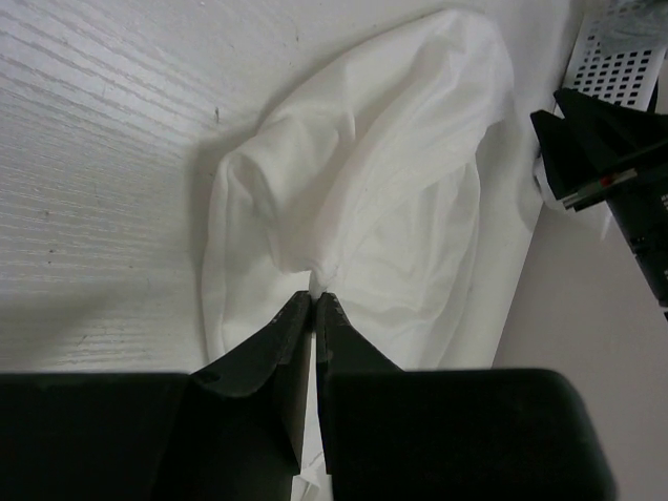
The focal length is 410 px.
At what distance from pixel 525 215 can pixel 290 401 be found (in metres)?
0.612

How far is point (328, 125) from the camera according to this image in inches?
6.75

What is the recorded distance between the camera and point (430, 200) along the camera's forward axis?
0.910 ft

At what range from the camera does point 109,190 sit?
0.121 meters

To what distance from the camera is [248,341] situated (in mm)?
96

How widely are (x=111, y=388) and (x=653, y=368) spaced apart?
817 mm

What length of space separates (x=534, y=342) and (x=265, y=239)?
71.0cm

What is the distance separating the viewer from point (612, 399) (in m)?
0.663

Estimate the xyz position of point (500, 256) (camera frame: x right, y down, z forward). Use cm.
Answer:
(22.5, 0.8, 55.7)

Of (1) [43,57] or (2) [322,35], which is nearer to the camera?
(1) [43,57]

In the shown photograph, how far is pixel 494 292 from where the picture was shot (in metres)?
0.579

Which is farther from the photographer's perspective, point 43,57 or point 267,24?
point 267,24

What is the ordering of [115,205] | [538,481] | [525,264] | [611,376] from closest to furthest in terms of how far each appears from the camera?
1. [538,481]
2. [115,205]
3. [611,376]
4. [525,264]

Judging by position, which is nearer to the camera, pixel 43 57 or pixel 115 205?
pixel 43 57

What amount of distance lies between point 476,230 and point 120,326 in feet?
1.092

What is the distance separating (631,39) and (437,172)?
0.438 meters

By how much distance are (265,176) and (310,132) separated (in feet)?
0.101

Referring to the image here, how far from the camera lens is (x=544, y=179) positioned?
0.572 m

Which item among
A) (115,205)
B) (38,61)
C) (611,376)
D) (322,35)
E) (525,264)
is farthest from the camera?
(525,264)

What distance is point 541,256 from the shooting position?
0.746 meters

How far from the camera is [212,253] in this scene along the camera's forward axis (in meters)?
0.149

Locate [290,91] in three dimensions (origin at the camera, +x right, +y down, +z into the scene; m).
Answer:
(-0.018, -0.066, 0.169)

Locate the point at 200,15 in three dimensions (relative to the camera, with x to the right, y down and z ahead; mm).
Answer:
(-43, -75, 130)
